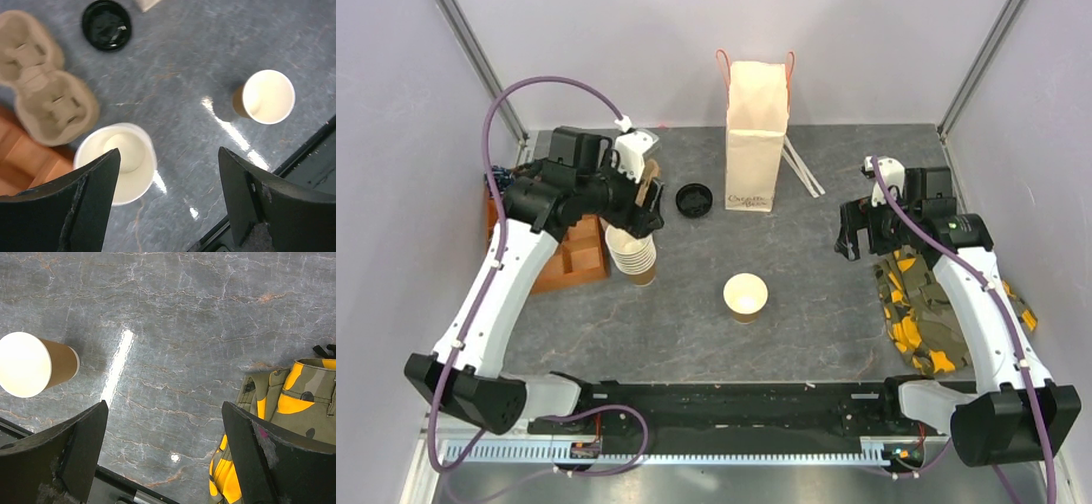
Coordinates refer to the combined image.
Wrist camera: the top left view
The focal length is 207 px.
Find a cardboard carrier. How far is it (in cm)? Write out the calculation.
Position in the image: (44, 105)
Opposite edges: (14, 93), (64, 58)
Size in the image = sqrt((64 - 14)**2 + (93 - 58)**2) = 61 px
Physical size ~ 9.4 cm
Depth = focal length * physical size / size in the image = 207 * 9.4 / 61 = 31.9 cm
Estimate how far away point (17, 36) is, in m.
0.343
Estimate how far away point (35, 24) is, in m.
0.312
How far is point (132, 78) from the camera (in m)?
0.405
